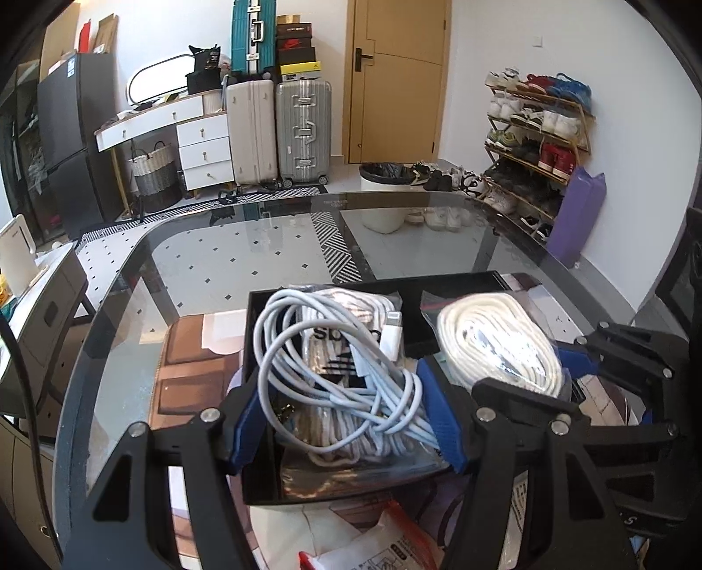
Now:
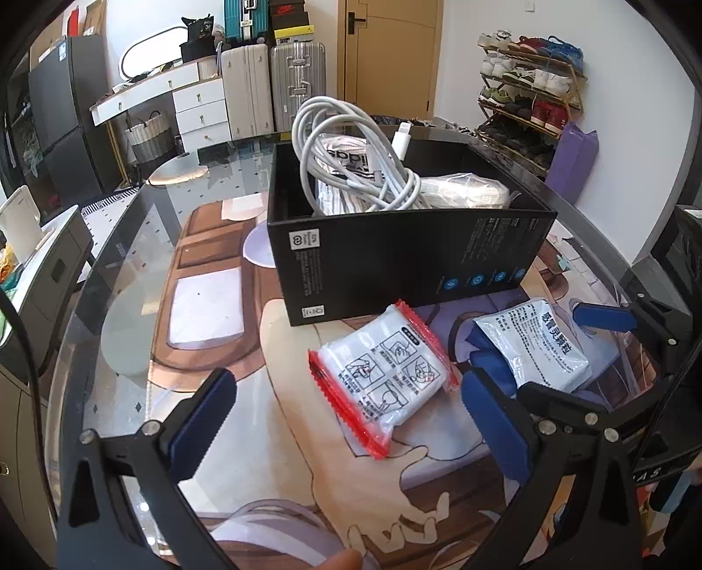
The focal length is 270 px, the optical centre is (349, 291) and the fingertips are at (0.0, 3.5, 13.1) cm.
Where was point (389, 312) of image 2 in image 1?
[381, 527]
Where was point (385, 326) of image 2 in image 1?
[375, 542]
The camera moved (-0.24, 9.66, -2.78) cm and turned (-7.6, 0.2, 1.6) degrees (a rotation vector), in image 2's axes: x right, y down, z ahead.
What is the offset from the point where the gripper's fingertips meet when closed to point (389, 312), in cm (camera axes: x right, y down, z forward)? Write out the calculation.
Same point in image 1: (381, 527)
Lens distortion: too large to triangulate
Depth: about 14.0 cm
Right of the camera = (x - centre x) * depth / focal length = (389 - 349) * 14.0 / 270 = 2.1 cm
Down from the camera = (y - centre y) * depth / focal length = (312 - 291) * 14.0 / 270 = 1.1 cm
From the fingertips = (right, down, depth) - fingertips = (2.1, 1.1, 14.0) - (0.0, 3.5, 13.1) = (2.1, -2.4, 0.9) cm
Between the fingers? no
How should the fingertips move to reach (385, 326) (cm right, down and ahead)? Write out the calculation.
Same point in image 1: (375, 542)
Lens distortion: too large to triangulate
Depth: about 13.4 cm
Right of the camera = (x - centre x) * depth / focal length = (385 - 349) * 13.4 / 270 = 1.8 cm
Down from the camera = (y - centre y) * depth / focal length = (326 - 291) * 13.4 / 270 = 1.7 cm
From the fingertips = (right, down, depth) - fingertips = (1.8, 1.7, 13.4) - (0.0, 3.5, 13.1) = (1.8, -1.8, 0.3) cm
Between the fingers? maybe
